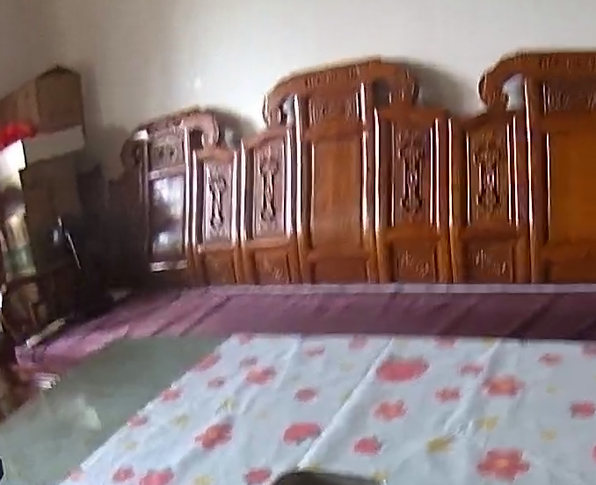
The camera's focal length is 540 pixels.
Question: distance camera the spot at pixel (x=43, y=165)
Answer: Its depth is about 202.6 cm.

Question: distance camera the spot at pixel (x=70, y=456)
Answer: Its depth is about 72.6 cm.

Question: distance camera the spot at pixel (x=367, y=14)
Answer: Its depth is about 157.8 cm.

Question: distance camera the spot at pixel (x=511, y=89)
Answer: Its depth is about 138.4 cm.

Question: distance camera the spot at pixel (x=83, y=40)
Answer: Its depth is about 218.9 cm.

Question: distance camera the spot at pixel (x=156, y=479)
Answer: Its depth is about 62.2 cm.

